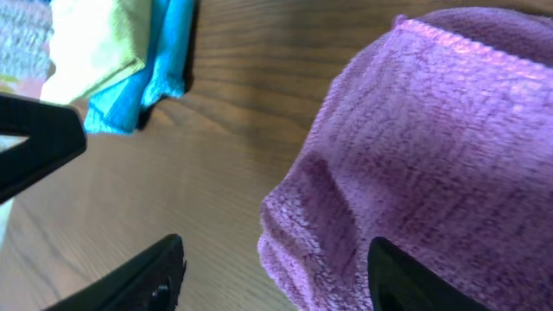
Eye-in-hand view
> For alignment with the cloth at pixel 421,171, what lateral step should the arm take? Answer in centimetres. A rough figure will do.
Right by 5cm
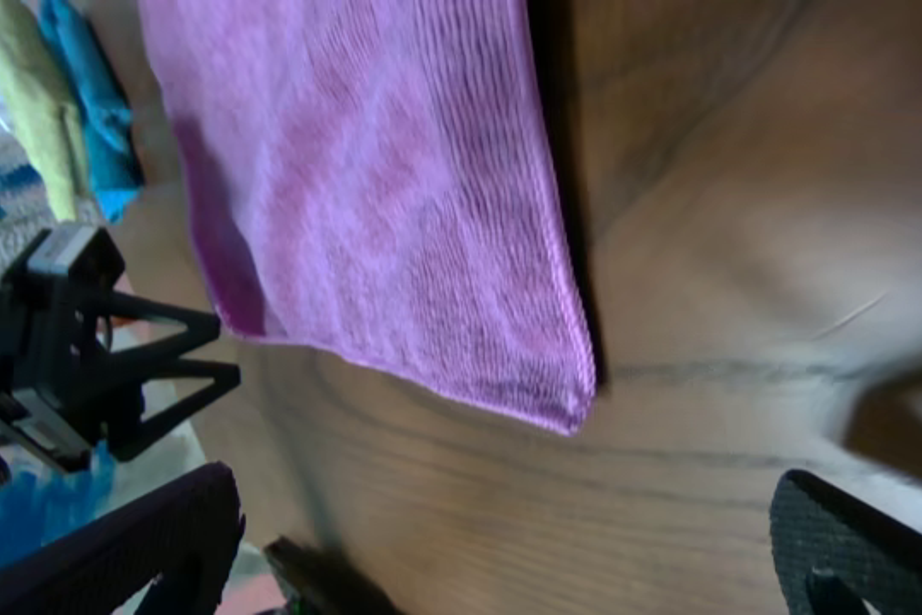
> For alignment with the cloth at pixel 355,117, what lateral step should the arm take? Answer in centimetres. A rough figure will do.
Left by 5cm
